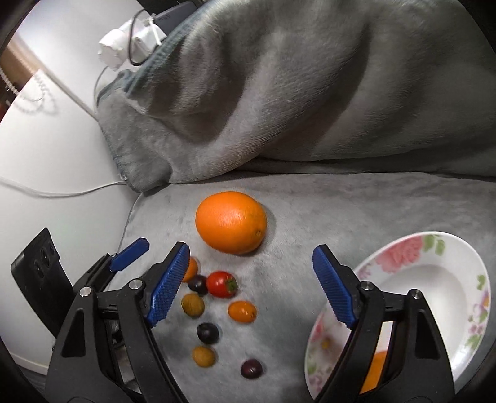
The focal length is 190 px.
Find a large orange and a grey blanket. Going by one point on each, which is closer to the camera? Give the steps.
Large orange: pixel (231, 221), depth ~ 16.8 cm
Grey blanket: pixel (350, 86), depth ~ 10.4 cm
Compare the depths: 10.4 < 16.8
Answer: grey blanket
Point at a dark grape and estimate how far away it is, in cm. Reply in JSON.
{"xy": [197, 284], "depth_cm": 19.8}
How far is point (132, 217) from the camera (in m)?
0.349
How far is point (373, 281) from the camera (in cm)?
11.9
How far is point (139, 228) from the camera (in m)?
0.321
